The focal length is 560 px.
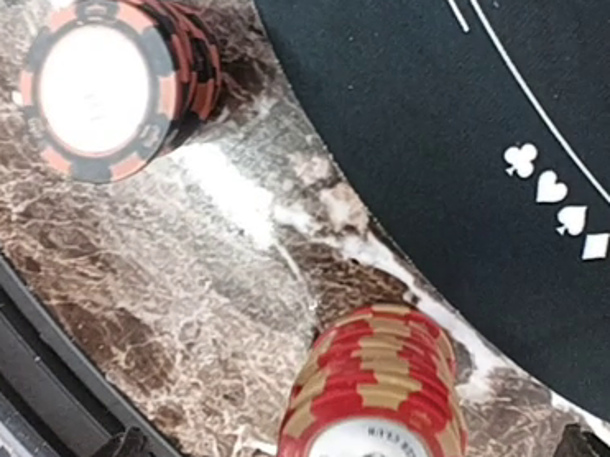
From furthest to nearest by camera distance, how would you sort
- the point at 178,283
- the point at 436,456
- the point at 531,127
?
1. the point at 178,283
2. the point at 531,127
3. the point at 436,456

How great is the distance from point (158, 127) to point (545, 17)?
96 millimetres

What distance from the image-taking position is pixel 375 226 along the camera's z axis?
0.15 meters

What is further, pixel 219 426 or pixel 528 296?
pixel 219 426

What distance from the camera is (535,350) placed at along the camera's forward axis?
0.15 metres

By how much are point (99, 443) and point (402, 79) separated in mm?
157

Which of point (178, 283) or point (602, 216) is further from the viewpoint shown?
point (178, 283)

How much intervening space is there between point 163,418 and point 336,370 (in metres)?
0.08

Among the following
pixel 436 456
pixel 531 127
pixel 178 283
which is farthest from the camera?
pixel 178 283

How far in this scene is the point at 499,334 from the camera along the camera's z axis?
14.8 cm

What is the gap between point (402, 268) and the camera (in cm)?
14.9

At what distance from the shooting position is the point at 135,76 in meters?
0.11

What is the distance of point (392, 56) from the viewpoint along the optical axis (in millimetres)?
133

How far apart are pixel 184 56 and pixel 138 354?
9.7 centimetres

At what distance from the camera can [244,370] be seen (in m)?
0.17

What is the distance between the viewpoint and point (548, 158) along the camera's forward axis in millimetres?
133

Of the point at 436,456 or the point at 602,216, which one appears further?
the point at 602,216

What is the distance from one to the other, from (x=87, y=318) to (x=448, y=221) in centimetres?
11.3

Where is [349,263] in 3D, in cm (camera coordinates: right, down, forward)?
(1.2, 0.9, 15.1)

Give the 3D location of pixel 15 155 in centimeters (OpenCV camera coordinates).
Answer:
(-9.0, -2.1, 15.9)

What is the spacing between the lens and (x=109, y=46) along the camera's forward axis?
108mm

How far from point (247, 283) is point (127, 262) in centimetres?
3.7

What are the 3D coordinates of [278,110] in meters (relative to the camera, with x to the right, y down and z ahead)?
(-0.007, -0.030, 0.143)
